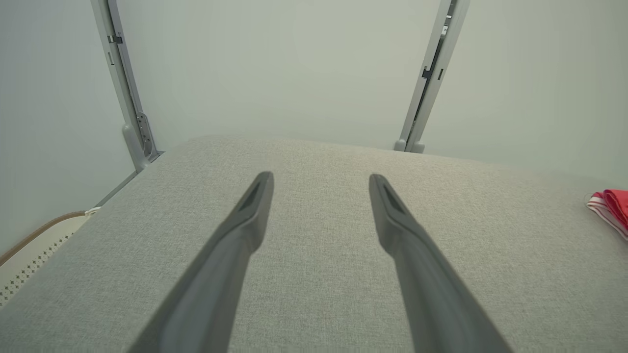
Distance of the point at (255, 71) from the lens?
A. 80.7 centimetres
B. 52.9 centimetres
A.
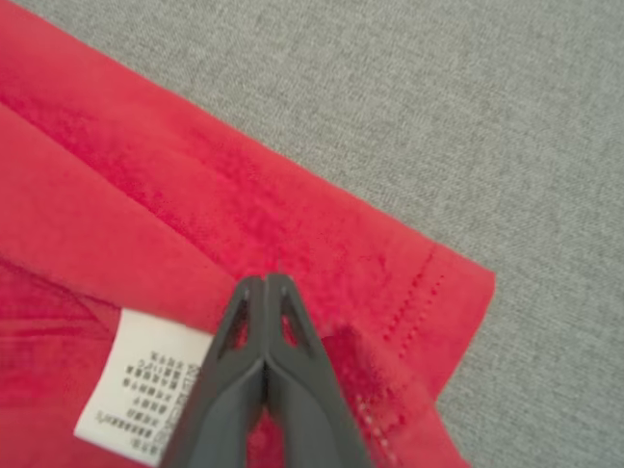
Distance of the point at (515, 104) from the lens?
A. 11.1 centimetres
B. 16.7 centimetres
B.
